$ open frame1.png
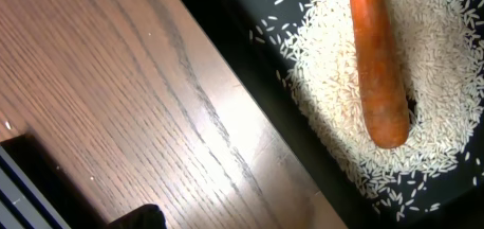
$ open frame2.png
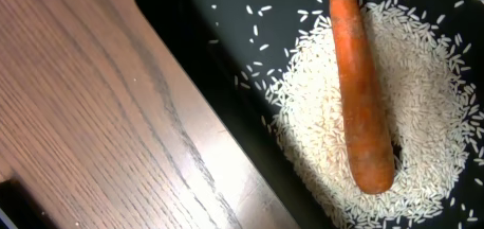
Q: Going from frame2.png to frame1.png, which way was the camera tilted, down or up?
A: Down.
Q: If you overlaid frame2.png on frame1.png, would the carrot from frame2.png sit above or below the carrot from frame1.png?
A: Below.
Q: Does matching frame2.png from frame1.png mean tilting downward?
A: No.
